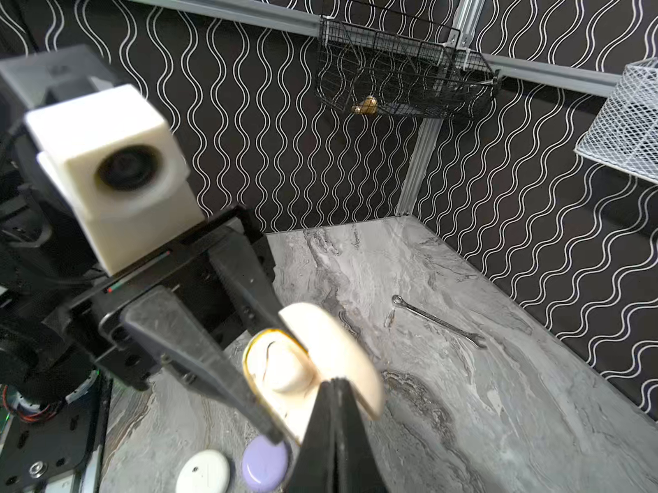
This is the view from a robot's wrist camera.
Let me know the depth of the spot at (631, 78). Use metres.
About 0.33 m
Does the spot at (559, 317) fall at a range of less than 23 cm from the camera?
No
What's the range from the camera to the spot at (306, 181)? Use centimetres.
About 68 cm
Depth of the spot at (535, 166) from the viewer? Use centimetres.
About 56 cm
